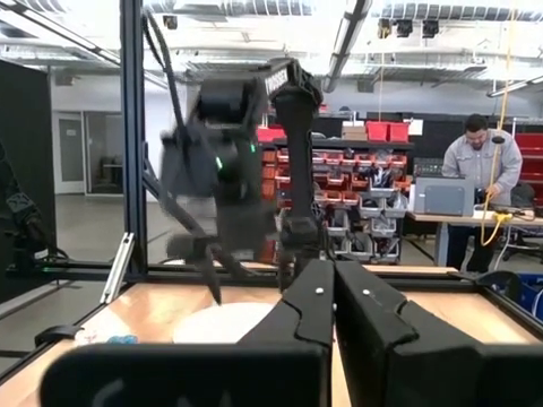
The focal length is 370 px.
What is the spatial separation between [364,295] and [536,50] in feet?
18.04

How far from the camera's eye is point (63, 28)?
4169 mm

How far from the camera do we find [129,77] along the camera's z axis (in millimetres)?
762

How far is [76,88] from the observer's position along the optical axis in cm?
502.5

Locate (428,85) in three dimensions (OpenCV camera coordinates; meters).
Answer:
(2.085, -1.571, 4.701)

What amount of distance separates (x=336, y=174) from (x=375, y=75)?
3108 millimetres

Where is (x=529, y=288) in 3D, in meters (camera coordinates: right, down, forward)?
(1.747, 0.577, 2.329)

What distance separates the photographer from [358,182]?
2.23 metres

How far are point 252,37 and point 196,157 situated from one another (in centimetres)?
470.1

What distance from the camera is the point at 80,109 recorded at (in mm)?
5025

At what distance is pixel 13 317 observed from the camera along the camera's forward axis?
264.0cm

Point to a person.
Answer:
(484,164)

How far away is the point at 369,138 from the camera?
232.9cm

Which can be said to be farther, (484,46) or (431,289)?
(484,46)

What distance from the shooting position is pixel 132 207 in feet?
2.54

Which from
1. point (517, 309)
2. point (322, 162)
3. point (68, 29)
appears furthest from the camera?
point (68, 29)

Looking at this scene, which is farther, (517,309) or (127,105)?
(127,105)

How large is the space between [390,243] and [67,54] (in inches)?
190.60
